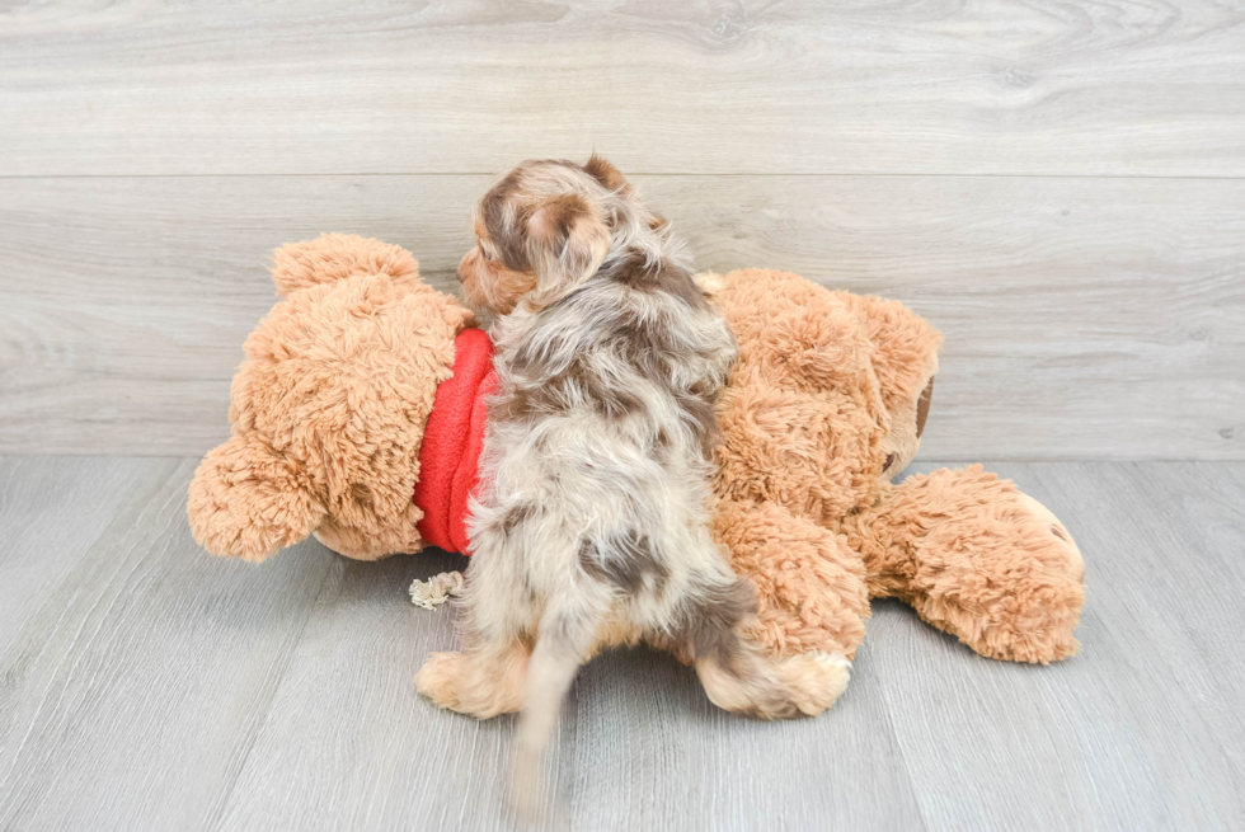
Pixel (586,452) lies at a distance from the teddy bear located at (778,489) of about 10.2 cm.
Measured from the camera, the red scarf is 47.3 cm away.
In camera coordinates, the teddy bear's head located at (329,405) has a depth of 46.3 cm.
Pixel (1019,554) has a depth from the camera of 47.3 cm.
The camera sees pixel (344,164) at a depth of 54.6 cm.
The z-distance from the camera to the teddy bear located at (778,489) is 47.9 cm.
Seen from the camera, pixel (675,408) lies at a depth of 45.2 cm.
